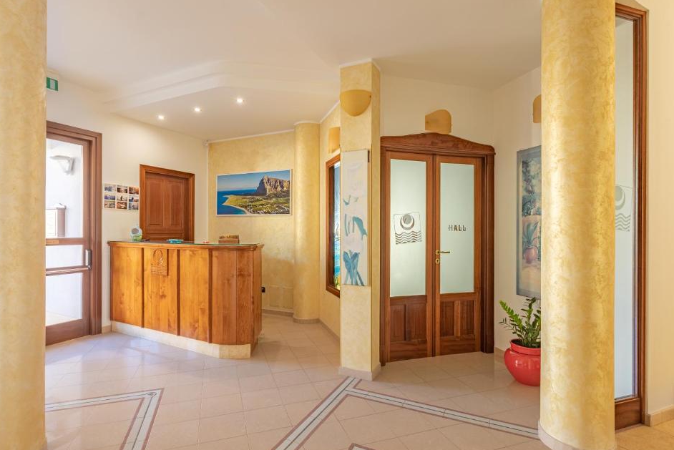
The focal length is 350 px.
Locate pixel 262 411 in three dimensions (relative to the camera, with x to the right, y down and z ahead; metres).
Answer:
(-0.56, 1.42, 2.64)

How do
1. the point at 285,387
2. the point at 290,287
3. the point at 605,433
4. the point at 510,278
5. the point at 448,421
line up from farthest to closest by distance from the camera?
the point at 290,287
the point at 510,278
the point at 285,387
the point at 448,421
the point at 605,433

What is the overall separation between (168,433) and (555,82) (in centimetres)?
340

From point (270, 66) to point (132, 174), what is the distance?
271 centimetres

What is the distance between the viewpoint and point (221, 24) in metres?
3.17

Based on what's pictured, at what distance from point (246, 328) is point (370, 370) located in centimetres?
142

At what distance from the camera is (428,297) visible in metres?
3.87

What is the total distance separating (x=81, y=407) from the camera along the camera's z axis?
267cm

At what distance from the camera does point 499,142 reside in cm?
398

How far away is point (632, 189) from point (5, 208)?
393 centimetres

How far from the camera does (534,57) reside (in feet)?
10.9

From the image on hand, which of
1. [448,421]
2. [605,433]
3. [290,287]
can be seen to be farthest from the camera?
[290,287]

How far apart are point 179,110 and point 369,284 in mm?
3501

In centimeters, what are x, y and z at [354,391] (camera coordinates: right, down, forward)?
(15, 144, 300)

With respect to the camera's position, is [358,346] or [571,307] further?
[358,346]

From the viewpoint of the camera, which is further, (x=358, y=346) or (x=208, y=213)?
(x=208, y=213)

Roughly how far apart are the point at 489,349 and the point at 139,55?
197 inches

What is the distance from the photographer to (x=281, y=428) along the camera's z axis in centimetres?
241

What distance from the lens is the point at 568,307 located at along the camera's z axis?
2147 millimetres

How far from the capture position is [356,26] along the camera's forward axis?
2804 millimetres

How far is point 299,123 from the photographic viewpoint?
210 inches

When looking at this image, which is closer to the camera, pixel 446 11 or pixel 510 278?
pixel 446 11

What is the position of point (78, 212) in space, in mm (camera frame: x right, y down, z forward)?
(-3365, -156, 4543)
